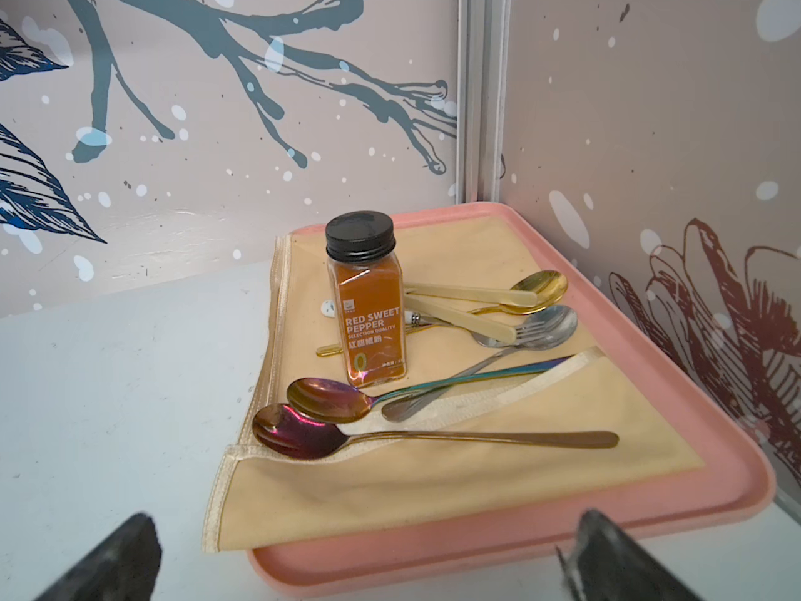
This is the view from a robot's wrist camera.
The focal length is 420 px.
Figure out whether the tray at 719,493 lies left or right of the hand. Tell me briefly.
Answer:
Right, as far as I can tell.
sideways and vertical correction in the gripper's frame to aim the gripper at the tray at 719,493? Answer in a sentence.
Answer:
Move the gripper 0.173 m right and 0.090 m down.
